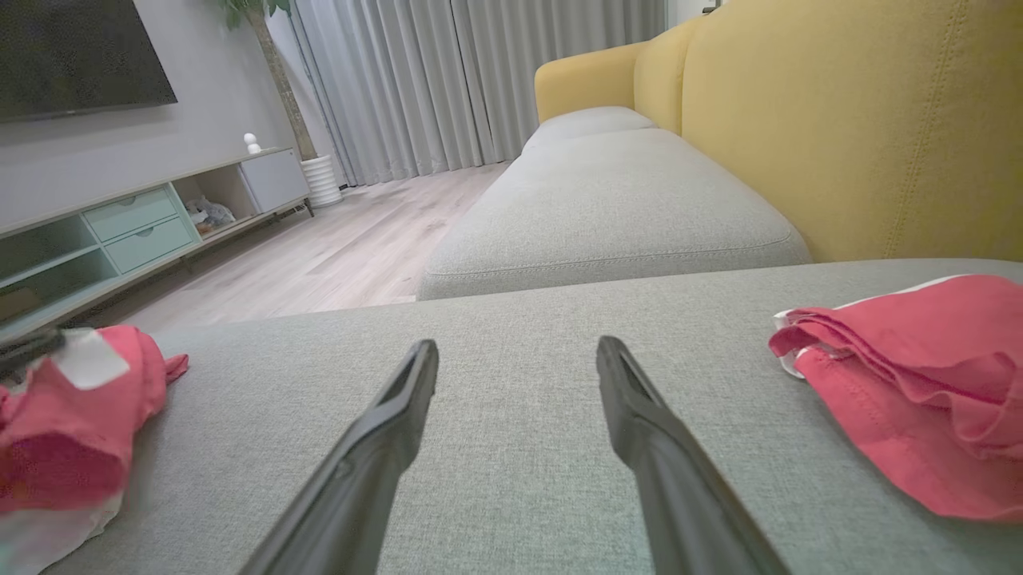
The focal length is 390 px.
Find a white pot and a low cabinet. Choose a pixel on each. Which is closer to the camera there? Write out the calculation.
White pot: pixel (324, 179), depth ≈ 297.3 cm
Low cabinet: pixel (120, 223), depth ≈ 165.1 cm
Compare the depths: 165.1 < 297.3
Closer: low cabinet
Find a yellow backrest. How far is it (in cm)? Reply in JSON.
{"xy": [838, 120], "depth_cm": 48.0}
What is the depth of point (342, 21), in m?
3.042
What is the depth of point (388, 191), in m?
3.161
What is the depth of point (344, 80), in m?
3.260
